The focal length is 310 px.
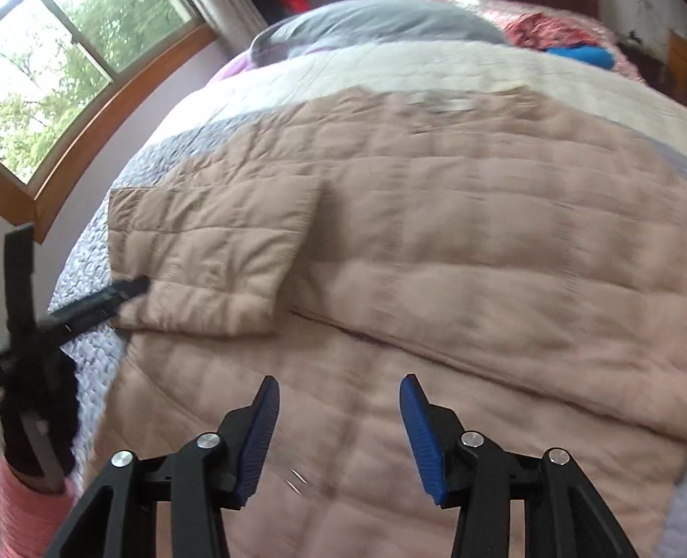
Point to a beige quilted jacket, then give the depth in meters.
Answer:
(463, 263), 0.174 meters

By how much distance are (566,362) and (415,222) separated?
0.129 m

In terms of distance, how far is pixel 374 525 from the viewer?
0.390 ft

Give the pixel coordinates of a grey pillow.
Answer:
(379,22)

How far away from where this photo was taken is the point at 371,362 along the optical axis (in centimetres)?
16.4

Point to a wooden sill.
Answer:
[73,172]

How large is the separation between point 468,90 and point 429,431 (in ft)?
1.128

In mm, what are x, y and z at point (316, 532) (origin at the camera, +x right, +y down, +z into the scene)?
(-15, 139, 124)

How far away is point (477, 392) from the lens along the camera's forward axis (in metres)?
0.137

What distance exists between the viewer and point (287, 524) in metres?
0.130

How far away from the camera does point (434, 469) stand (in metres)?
0.068

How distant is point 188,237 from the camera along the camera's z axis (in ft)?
0.788

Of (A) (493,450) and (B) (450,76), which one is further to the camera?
(B) (450,76)

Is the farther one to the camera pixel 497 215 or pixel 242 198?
pixel 242 198

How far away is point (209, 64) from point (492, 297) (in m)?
1.829

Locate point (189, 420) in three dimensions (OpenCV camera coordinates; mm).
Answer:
(-110, 98, 178)

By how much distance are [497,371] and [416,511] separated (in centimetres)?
8.4

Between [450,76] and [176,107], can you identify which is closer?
[450,76]

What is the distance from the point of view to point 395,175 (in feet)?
0.724

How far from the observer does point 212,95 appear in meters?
0.532
